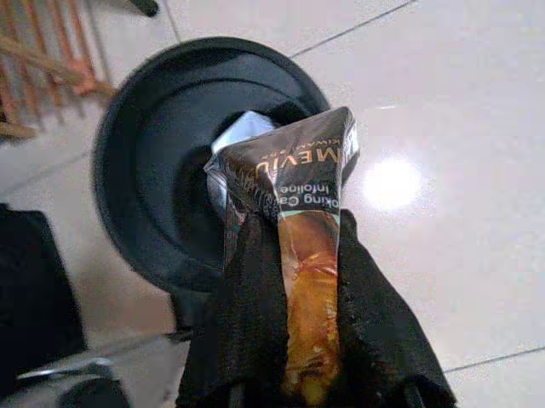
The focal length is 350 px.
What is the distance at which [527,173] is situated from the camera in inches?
19.44

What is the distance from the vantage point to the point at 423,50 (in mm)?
513

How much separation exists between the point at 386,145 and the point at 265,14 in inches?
11.30

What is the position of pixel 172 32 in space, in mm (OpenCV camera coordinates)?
(-168, -289, 582)

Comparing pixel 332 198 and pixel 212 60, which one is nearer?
pixel 332 198

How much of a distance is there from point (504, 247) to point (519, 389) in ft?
0.686

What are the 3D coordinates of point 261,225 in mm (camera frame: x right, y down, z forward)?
(-2, 5, 80)

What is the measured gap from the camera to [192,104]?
41.8 cm

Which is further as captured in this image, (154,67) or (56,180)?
(56,180)

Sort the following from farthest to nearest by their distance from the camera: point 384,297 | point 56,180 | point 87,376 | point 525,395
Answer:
point 56,180
point 525,395
point 87,376
point 384,297

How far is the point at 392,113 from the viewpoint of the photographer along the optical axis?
53.1 cm

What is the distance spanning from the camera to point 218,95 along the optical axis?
1.374 ft

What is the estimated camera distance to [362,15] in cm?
52.6

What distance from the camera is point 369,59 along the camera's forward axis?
53.0 centimetres

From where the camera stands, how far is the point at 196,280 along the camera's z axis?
1.147 ft

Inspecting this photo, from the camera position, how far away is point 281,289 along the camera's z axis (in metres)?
0.066

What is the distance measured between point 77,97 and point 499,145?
2.299 ft

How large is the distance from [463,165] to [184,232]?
41.6 cm

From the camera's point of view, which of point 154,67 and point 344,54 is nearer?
point 154,67

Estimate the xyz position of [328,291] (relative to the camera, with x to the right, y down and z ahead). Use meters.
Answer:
(0.011, 0.017, 0.064)

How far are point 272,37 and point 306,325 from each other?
570 mm

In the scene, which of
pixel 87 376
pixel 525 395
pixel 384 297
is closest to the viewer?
pixel 384 297

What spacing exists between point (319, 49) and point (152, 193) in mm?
345
